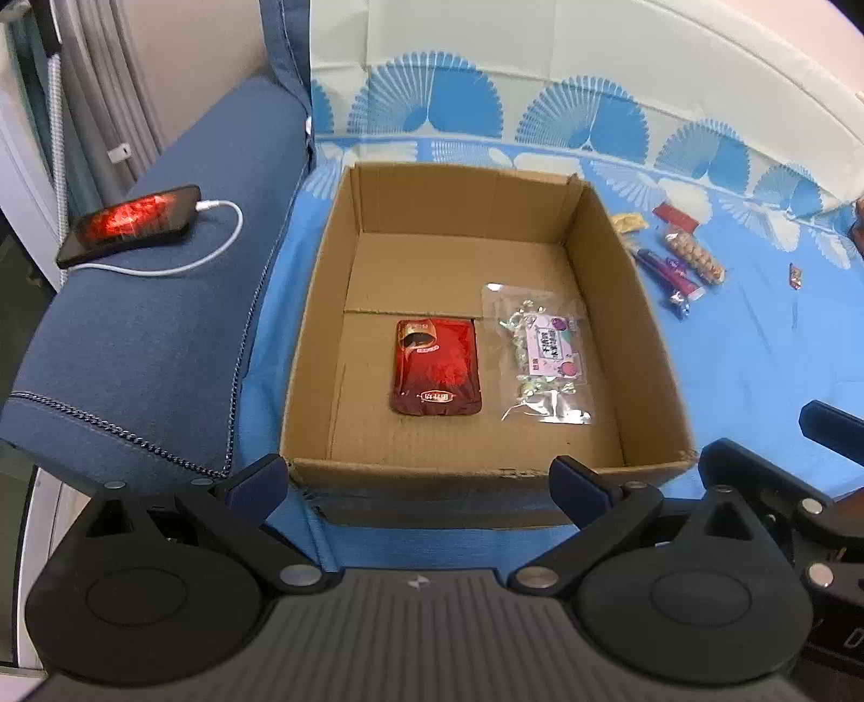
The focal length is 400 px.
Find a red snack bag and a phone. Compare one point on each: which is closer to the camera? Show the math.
Red snack bag: at (436, 378), depth ~ 36.3 cm
Phone: at (160, 217), depth ~ 29.4 cm
Compare the depths: 29.4 < 36.3
Closer: phone
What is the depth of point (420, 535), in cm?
32.0
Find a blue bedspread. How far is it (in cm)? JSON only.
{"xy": [760, 347], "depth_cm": 42.7}
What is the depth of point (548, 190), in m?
0.416
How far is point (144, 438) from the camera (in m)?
0.232
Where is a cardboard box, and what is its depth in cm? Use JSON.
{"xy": [415, 237], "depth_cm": 47.8}
